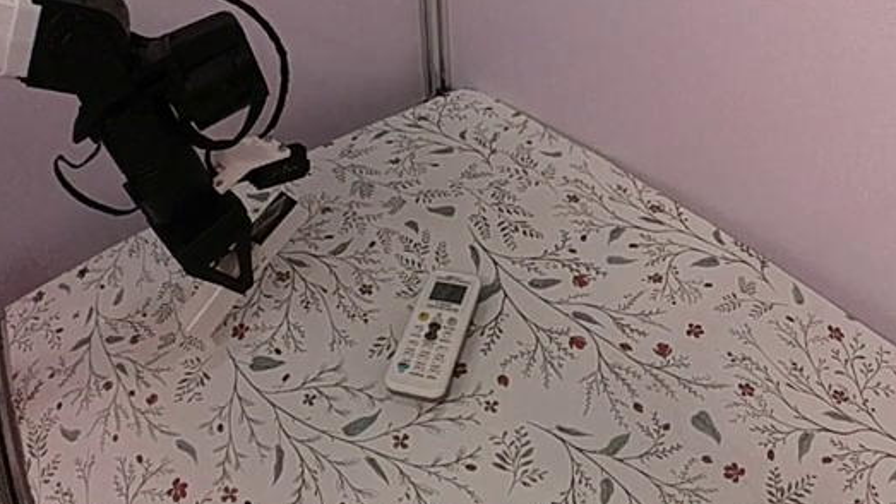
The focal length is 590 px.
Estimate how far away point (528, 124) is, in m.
0.762
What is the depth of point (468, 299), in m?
0.499
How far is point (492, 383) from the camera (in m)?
0.463
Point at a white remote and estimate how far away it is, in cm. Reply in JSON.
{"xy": [424, 362], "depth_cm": 44.8}
